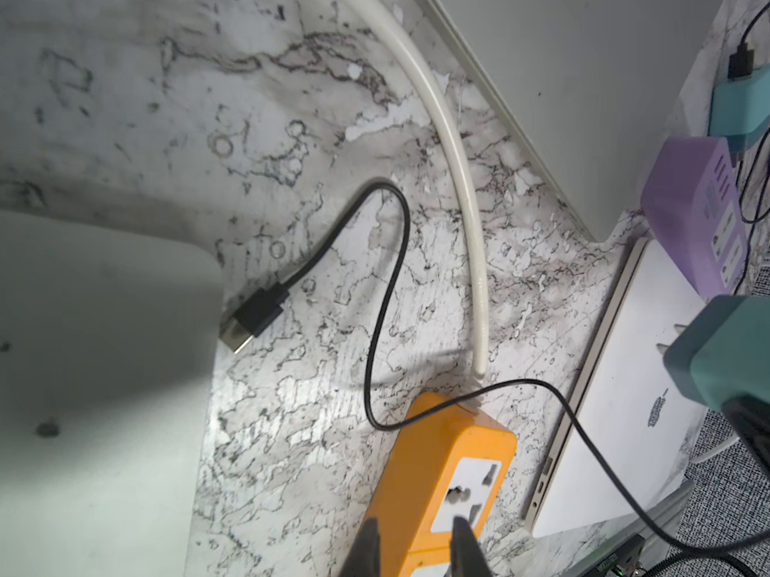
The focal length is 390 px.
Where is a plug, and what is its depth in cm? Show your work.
Location: (262, 307)
Endpoints: (226, 343), (284, 286)
Size in the image = √((284 - 226)² + (343 - 286)²) = 81 px
True size ≈ 2.4 cm
Depth = focal length × true size / size in the image = 390 × 2.4 / 81 = 11.6 cm
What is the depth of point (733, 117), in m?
0.276
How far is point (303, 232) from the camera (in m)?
0.126
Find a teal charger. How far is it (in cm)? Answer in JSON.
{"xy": [759, 348], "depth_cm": 12.7}
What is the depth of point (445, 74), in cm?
14.1
